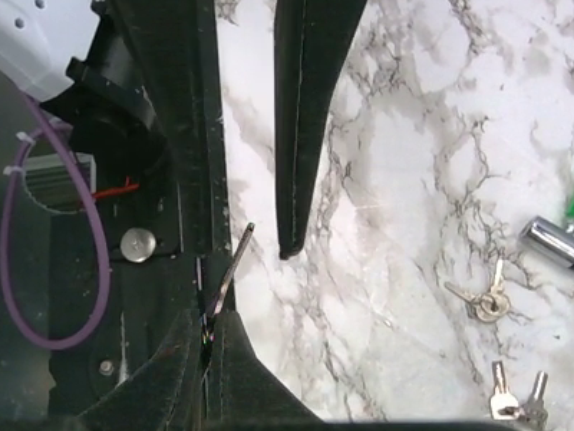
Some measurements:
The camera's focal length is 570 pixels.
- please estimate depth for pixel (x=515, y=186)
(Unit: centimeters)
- 46 cm
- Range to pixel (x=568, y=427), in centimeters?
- 40 cm
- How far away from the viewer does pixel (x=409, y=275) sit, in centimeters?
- 44 cm
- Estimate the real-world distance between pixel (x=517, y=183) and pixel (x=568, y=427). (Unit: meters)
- 0.19 m
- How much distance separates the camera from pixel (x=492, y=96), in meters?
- 0.50 m
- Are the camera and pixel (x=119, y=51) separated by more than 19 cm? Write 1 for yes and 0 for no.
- 1
